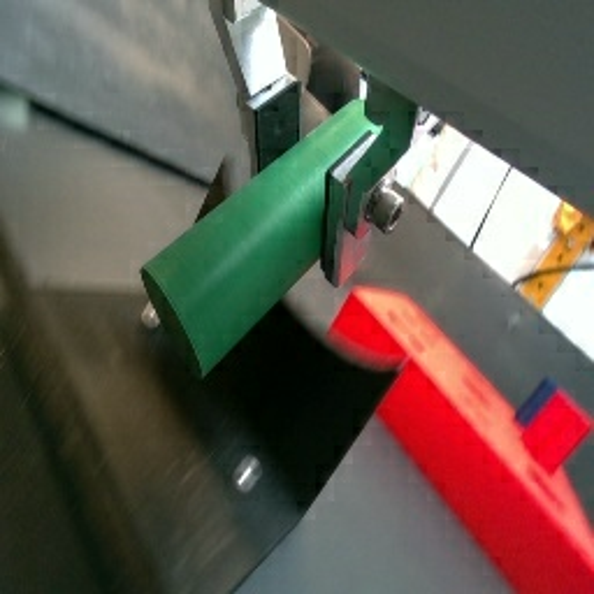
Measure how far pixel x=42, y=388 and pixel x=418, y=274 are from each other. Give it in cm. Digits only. 52
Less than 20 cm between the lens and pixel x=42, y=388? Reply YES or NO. YES
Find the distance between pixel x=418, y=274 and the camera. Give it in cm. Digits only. 56
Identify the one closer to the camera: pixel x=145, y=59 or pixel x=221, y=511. pixel x=221, y=511
